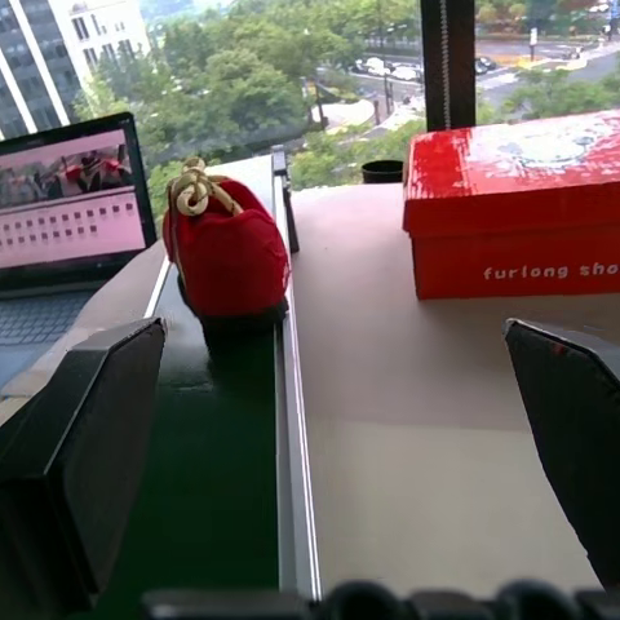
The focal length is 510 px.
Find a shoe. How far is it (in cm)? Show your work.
Position in the image: (225, 253)
Edges: (187, 161), (255, 321)
Size in pixels = √((255 − 187)² + (321 − 161)²) = 174 px
Physical size ≈ 9.6 cm
Depth = focal length × physical size ÷ size in pixels = 510 × 9.6 ÷ 174 = 28.1 cm
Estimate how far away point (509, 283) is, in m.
0.374
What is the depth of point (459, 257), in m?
0.372
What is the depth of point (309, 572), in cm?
15.7
